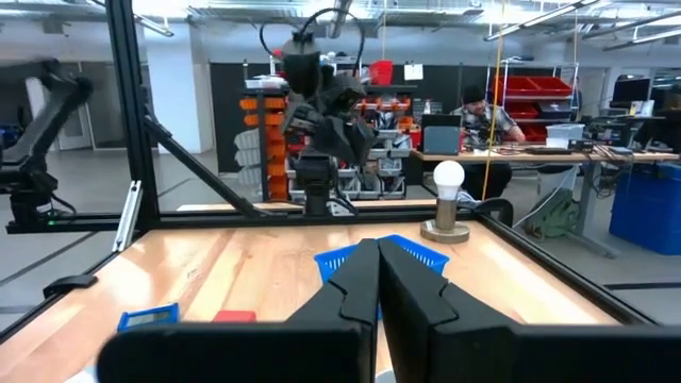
Compute the depth of the point at (65, 206) in camera coordinates. Tell me briefly. -> Somewhere near 0.76 m.
Estimate how far from the lens the point at (476, 353) is. Tell me briefly. -> 0.04 m.
What's the as-the-crow-flies distance from the point at (575, 185) to the point at (642, 195)? Tell me briefly. -> 0.41 m
When you look at this photo, can you tell me which of the two, the point at (524, 51) or the point at (427, 126), is positioned farther away from the camera that took it? Tell me briefly. -> The point at (524, 51), it's more distant.
Answer this for the image: the point at (642, 195) closer to the camera than the point at (661, 57)? Return a boolean. -> true
At what distance from the camera does the point at (575, 185) appear? Tell me briefly. -> The depth is 2.70 m.
